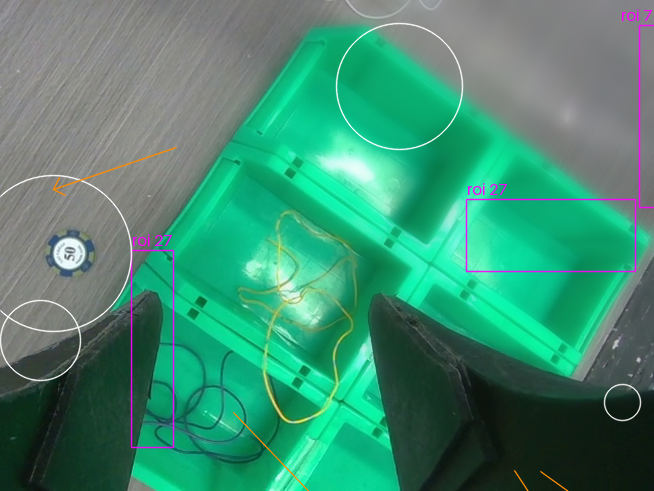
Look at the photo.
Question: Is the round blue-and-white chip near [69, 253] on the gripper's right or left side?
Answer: My answer: left.

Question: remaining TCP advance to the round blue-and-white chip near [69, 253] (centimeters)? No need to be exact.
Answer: About 16 cm along the axis.

